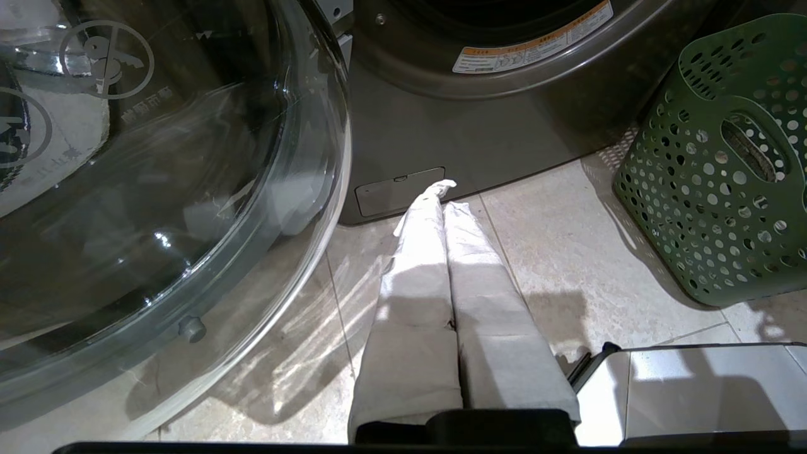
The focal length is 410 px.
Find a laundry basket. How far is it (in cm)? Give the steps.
Pixel: (710, 188)
Edge pixels: (710, 35), (710, 304)
Span in the image = 304 − 35 = 269 px
Real span ≈ 44.7 cm
Depth = focal length × real span ÷ span in the image = 410 × 44.7 ÷ 269 = 68.1 cm
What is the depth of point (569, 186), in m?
0.893
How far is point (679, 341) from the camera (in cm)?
74.1
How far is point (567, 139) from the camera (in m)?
0.808
